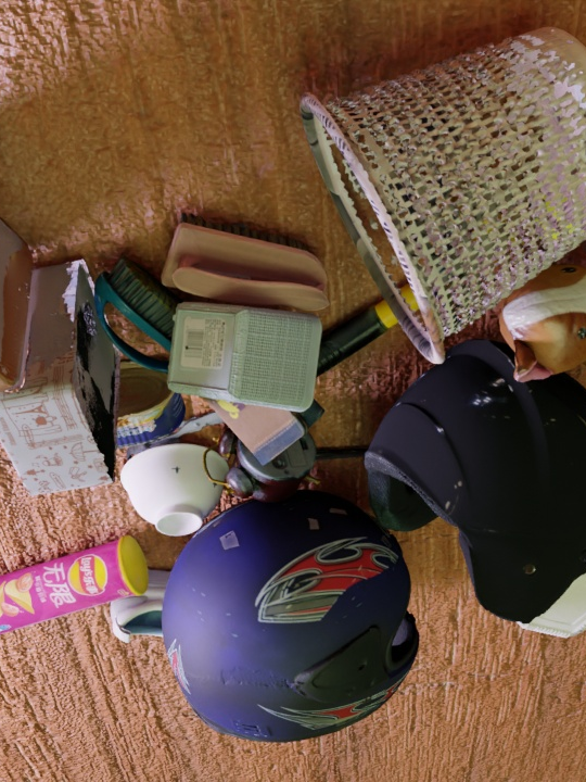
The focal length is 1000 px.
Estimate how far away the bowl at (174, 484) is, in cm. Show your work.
Opposite edges: (120, 473), (227, 473)
Real size across the view ≈ 11.5 cm
Apparent size = 227 - 120 = 107 px
Distance from the camera = focal length × real size / apparent size = 1000 × 11.5 / 107 = 107.5 cm
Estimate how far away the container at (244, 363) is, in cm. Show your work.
Opposite edges: (171, 346), (318, 365)
Real size across the view ≈ 12.9 cm
Apparent size = √((318 - 171)² + (365 - 346)²) = 148 px
Distance from the camera = focal length × real size / apparent size = 1000 × 12.9 / 148 = 87.2 cm
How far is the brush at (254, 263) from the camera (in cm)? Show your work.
Opposite edges: (167, 250), (326, 284)
Real size across the view ≈ 14.2 cm
Apparent size = √((326 - 167)² + (284 - 250)²) = 163 px
Distance from the camera = focal length × real size / apparent size = 1000 × 14.2 / 163 = 87.1 cm
